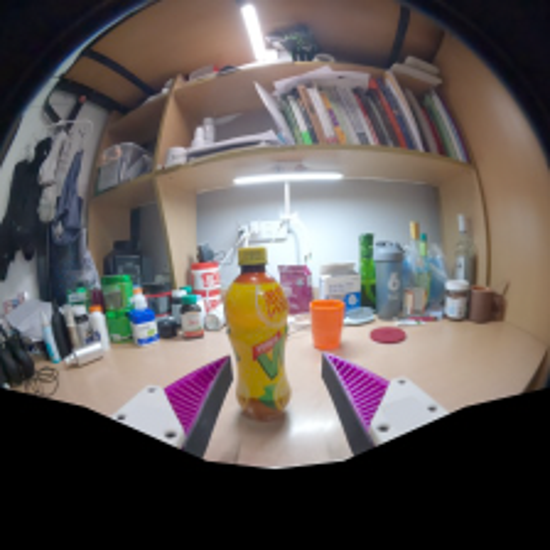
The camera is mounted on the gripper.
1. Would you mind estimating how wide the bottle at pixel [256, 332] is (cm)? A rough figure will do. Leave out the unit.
6
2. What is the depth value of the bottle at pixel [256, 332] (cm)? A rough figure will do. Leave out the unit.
20
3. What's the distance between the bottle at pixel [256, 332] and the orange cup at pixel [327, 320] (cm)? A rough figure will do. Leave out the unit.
25
